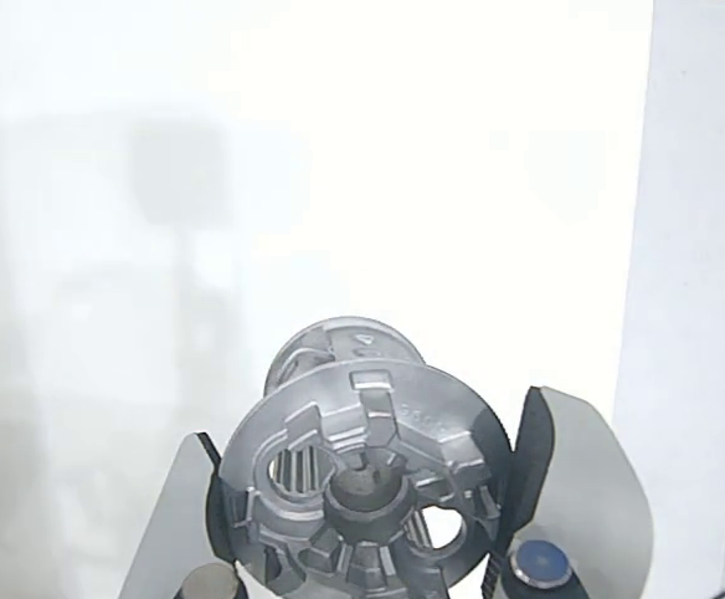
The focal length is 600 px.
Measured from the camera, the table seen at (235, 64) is 0.272 metres away.
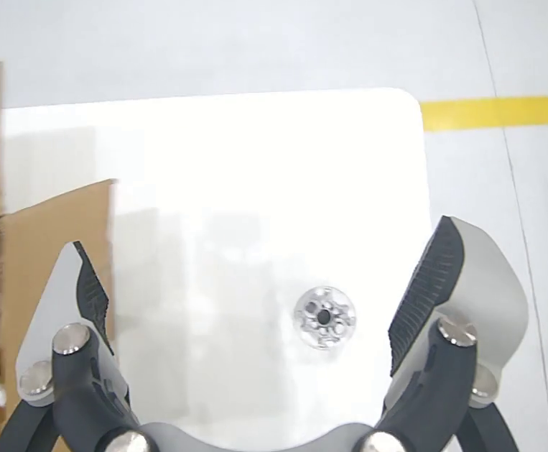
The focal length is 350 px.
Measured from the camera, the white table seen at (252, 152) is 0.397 metres away.
